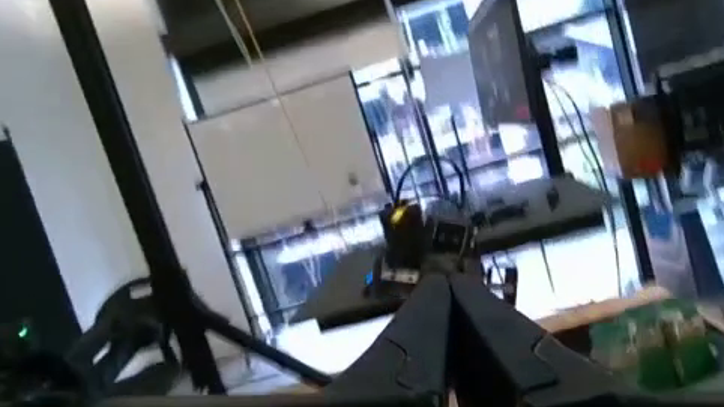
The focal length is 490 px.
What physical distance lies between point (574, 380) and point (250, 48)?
12.240 ft

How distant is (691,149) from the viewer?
6.898 ft

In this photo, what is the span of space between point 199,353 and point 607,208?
0.830m

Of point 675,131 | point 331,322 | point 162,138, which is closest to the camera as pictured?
point 331,322

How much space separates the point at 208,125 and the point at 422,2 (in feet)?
5.768

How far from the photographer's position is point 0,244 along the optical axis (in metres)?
2.233

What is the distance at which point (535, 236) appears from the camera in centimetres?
99.7

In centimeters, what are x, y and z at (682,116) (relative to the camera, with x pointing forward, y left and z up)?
(207.4, -145.1, 39.6)

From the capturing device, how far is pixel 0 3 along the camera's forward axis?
2.845 m

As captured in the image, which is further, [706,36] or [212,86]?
[212,86]

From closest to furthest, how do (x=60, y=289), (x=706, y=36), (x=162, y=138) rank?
(x=60, y=289)
(x=706, y=36)
(x=162, y=138)

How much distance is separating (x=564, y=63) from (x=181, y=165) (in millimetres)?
2937

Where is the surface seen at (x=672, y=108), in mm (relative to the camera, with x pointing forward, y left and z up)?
(2092, -1412, 432)

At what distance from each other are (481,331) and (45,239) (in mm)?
2841

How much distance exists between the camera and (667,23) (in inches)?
120.82

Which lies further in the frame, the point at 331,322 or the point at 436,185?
the point at 436,185

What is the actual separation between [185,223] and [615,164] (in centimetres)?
286.5

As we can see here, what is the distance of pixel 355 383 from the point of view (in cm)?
6.0

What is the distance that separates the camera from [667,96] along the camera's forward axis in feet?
6.865

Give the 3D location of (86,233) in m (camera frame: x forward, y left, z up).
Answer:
(2.940, 1.578, -0.174)

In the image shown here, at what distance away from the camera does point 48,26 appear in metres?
3.173

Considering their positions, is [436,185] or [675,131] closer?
[675,131]

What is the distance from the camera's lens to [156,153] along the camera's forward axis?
358.0cm
